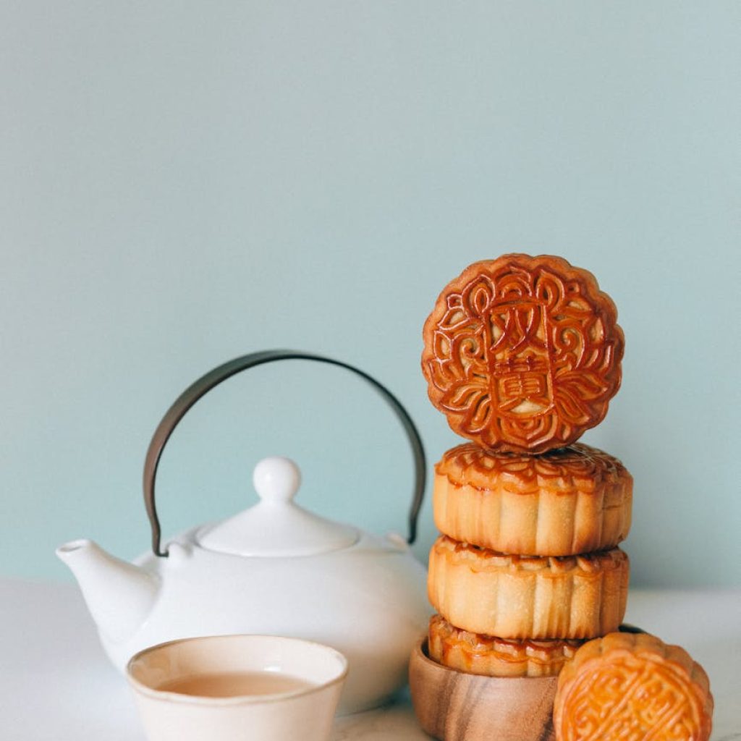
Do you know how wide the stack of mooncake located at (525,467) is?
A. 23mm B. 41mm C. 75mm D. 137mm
C
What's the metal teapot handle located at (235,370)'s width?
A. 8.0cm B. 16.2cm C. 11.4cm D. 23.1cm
C
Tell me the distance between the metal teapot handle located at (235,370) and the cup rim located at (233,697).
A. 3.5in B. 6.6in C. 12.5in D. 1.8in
B
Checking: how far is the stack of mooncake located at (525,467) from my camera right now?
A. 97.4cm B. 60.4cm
B
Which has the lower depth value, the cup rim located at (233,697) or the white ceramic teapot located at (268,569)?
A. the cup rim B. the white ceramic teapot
A
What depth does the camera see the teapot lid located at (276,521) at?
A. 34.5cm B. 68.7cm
B
